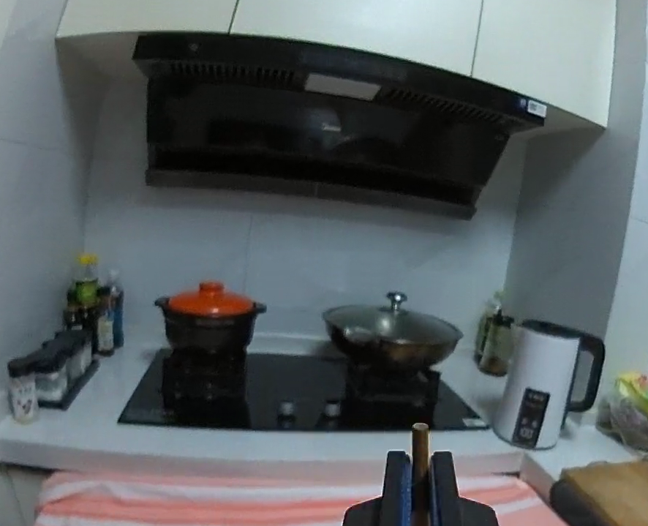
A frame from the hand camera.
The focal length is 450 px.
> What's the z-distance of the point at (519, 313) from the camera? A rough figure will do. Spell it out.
one hundred twenty-three centimetres
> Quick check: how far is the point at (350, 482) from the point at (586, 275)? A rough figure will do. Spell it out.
seventy-three centimetres
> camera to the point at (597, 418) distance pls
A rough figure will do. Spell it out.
eighty-seven centimetres
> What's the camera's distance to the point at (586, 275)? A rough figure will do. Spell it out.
ninety-six centimetres
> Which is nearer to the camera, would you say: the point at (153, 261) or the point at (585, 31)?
the point at (585, 31)
